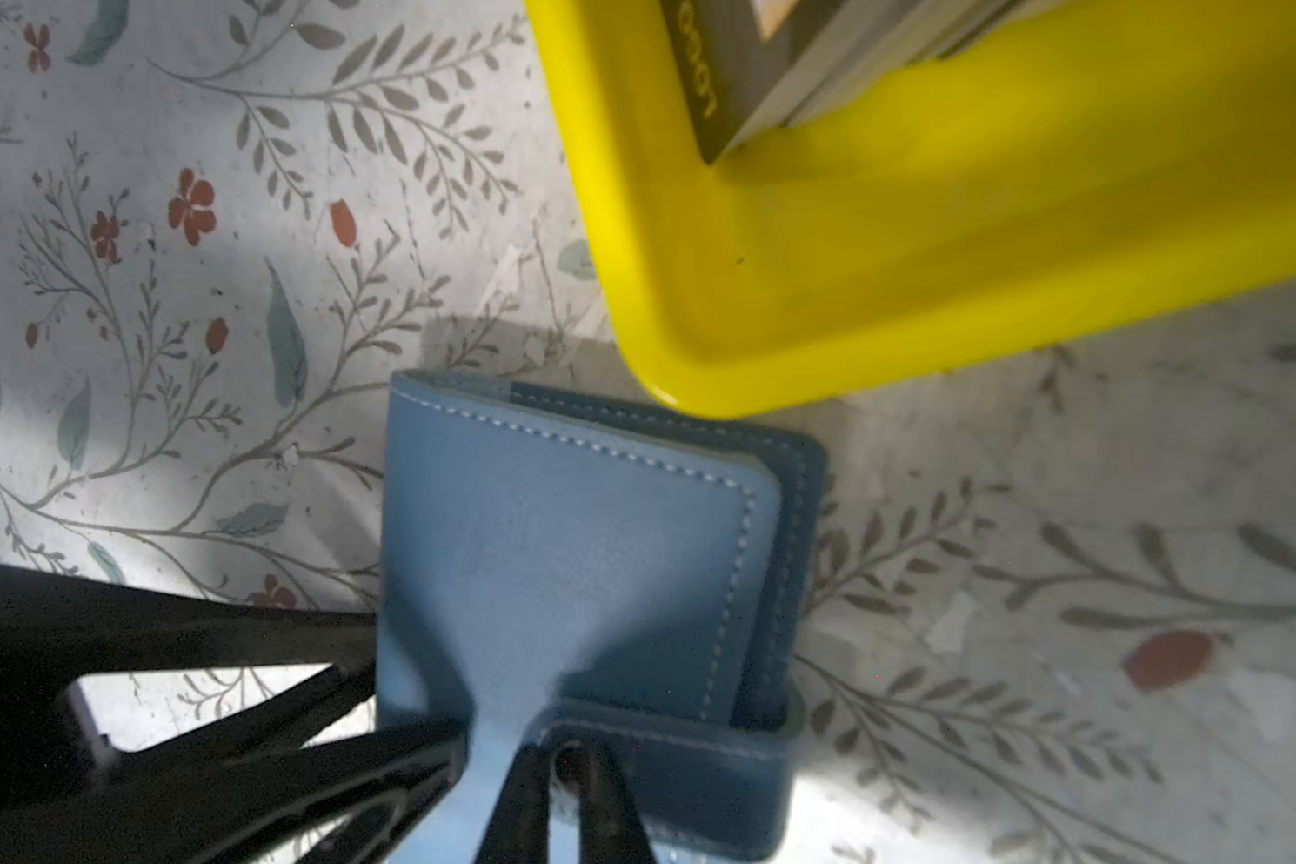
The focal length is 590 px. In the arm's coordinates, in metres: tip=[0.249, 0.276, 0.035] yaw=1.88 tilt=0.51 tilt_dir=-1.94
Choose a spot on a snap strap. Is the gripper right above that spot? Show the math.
Snap strap: pixel (707, 764)
Going straight down, the gripper lands at: (573, 779)
Error right in the image ~ 0.021 m
Error up in the image ~ 0.006 m
Image right, in the arm's axes = (cos(yaw), sin(yaw)) = (cos(1.88), sin(1.88)) = (-0.304, 0.953)
Image up, in the arm's axes = (-sin(yaw), cos(yaw)) = (-0.953, -0.304)
Move = error right * image right + error up * image up = 0.021 * (-0.304, 0.953) + 0.006 * (-0.953, -0.304) = (-0.012, 0.018) m
Target = tip + move = (0.249, 0.276) + (-0.012, 0.018) = (0.237, 0.294) m
Distance to move = sqrt((-0.012)**2 + 0.018**2) = 0.022 m
Lined up (within 0.02 m)? 0.022 >= 0.02, so no
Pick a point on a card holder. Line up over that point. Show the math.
Card holder: pixel (575, 565)
Going straight down, the gripper lands at: (573, 779)
Error right in the image ~ -0.002 m
Error up in the image ~ 0.032 m
Image right, in the arm's axes = (cos(yaw), sin(yaw)) = (cos(1.88), sin(1.88)) = (-0.304, 0.953)
Image up, in the arm's axes = (-sin(yaw), cos(yaw)) = (-0.953, -0.304)
Move = error right * image right + error up * image up = -0.002 * (-0.304, 0.953) + 0.032 * (-0.953, -0.304) = (-0.030, -0.012) m
Target = tip + move = (0.249, 0.276) + (-0.030, -0.012) = (0.219, 0.264) m
Distance to move = sqrt((-0.030)**2 + (-0.012)**2) = 0.032 m
Lined up before moving (within 0.02 m)? 0.032 >= 0.02, so no
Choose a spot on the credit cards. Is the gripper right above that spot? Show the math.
Credit cards: pixel (731, 32)
Going straight down, the gripper lands at: (573, 779)
Error right in the image ~ 0.020 m
Error up in the image ~ 0.102 m
Image right, in the arm's axes = (cos(yaw), sin(yaw)) = (cos(1.88), sin(1.88)) = (-0.304, 0.953)
Image up, in the arm's axes = (-sin(yaw), cos(yaw)) = (-0.953, -0.304)
Move = error right * image right + error up * image up = 0.020 * (-0.304, 0.953) + 0.102 * (-0.953, -0.304) = (-0.103, -0.012) m
Target = tip + move = (0.249, 0.276) + (-0.103, -0.012) = (0.146, 0.264) m
Distance to move = sqrt((-0.103)**2 + (-0.012)**2) = 0.104 m
Lined up (within 0.02 m)? 0.104 >= 0.02, so no
